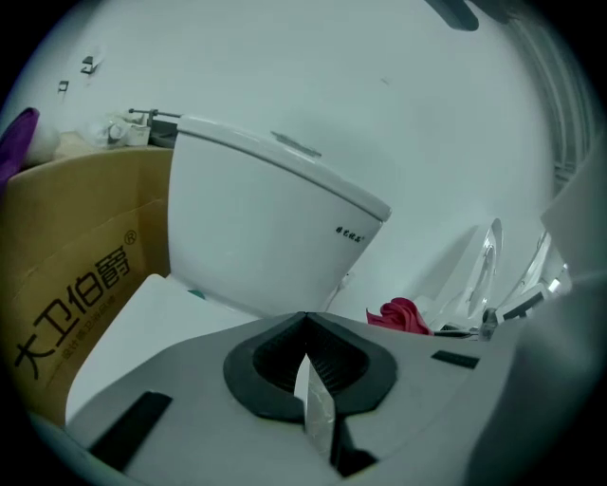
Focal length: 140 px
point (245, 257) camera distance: 0.230 m
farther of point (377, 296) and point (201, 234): Point (377, 296)
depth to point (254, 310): 0.295 m
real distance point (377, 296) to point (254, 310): 0.526 m
